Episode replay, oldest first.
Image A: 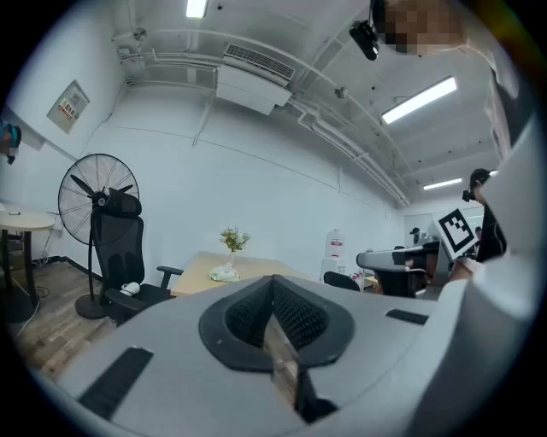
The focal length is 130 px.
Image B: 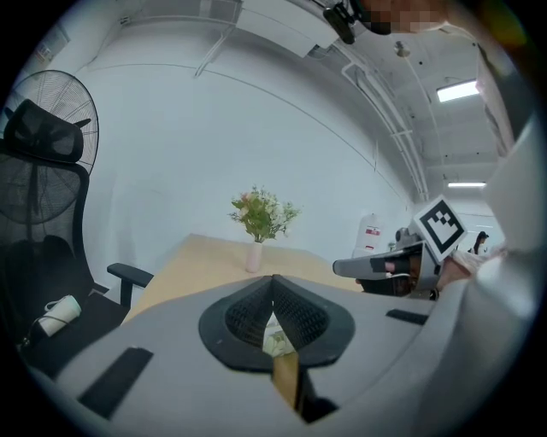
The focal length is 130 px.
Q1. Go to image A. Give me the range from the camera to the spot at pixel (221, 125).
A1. 1.56m

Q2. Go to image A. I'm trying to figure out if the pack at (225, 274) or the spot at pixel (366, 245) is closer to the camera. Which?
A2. the pack at (225, 274)

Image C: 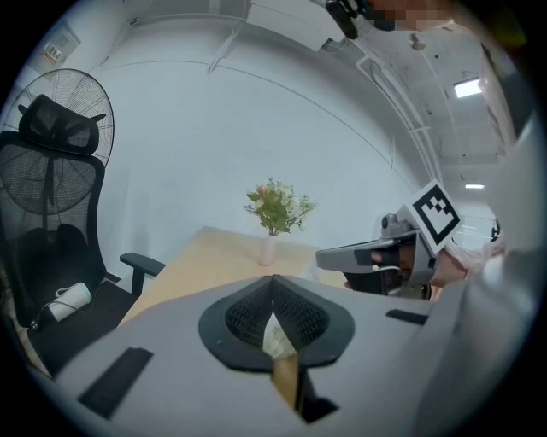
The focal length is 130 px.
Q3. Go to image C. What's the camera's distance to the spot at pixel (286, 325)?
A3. 0.08m

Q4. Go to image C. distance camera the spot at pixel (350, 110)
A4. 1.16m

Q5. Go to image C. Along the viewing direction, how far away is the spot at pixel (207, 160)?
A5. 0.80m

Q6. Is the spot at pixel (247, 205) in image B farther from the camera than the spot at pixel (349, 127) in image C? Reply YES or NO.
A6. NO

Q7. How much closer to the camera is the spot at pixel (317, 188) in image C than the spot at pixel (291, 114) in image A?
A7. 0.96m

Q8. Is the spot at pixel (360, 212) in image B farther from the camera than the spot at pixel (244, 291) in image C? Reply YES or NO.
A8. YES

